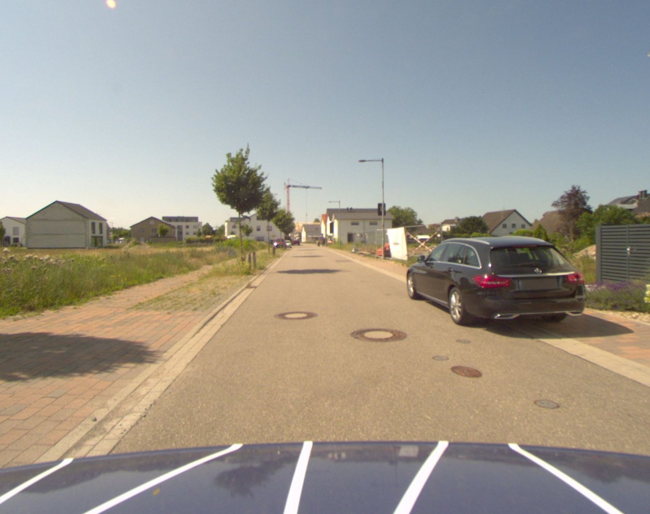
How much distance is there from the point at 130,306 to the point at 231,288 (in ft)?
12.8

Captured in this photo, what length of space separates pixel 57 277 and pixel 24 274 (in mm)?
651

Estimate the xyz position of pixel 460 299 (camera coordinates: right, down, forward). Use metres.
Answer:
(2.17, 0.68, 6.58)

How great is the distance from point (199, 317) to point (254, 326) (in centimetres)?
155

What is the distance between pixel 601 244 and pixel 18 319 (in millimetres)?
14072

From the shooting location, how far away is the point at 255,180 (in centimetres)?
1823

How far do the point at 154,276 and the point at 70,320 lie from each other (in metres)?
6.68

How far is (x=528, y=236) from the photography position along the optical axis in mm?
61063

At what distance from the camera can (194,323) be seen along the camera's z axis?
7.89 meters

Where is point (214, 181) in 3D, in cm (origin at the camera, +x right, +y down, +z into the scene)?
(-523, -352, 1828)

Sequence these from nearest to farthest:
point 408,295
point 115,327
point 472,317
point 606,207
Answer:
point 472,317 → point 115,327 → point 408,295 → point 606,207

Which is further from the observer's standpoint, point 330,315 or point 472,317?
point 330,315

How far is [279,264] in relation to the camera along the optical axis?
2532cm

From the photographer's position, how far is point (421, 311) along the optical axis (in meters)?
8.75

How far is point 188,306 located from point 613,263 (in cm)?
1145

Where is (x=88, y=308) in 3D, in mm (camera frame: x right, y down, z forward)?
(-5519, 1167, 9081)

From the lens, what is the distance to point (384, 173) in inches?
1003

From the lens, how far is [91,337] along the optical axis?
667cm

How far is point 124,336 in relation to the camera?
6.76 m

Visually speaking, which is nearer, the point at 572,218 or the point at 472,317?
the point at 472,317

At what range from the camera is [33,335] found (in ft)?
21.7

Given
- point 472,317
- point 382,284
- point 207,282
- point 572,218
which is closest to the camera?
point 472,317

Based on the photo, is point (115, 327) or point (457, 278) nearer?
point (457, 278)
